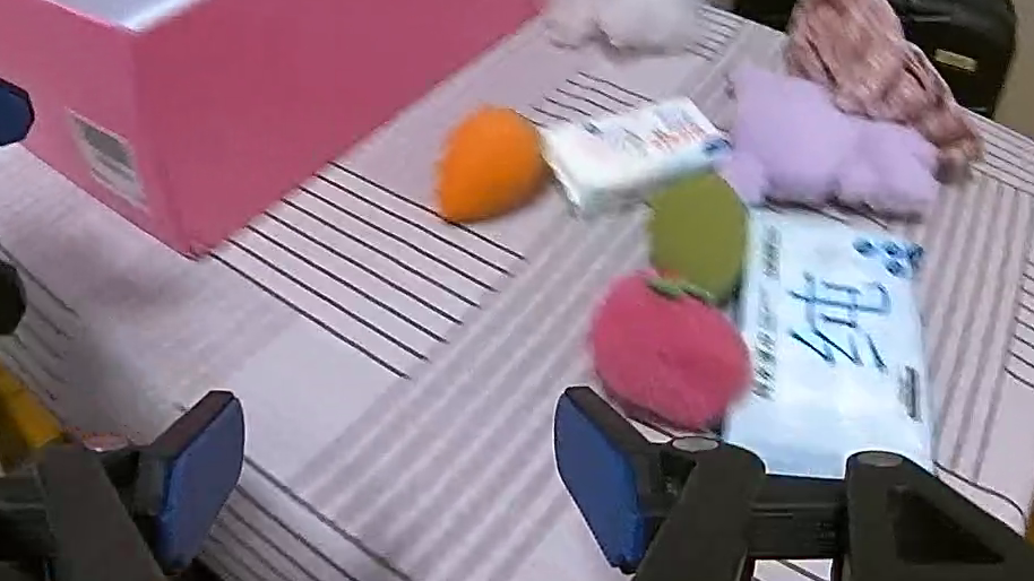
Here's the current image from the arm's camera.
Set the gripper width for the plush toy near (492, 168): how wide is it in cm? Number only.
4.3
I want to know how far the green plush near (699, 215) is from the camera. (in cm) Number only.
29.7
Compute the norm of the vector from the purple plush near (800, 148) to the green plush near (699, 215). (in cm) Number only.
7.2
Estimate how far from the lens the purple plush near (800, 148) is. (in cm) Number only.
32.7
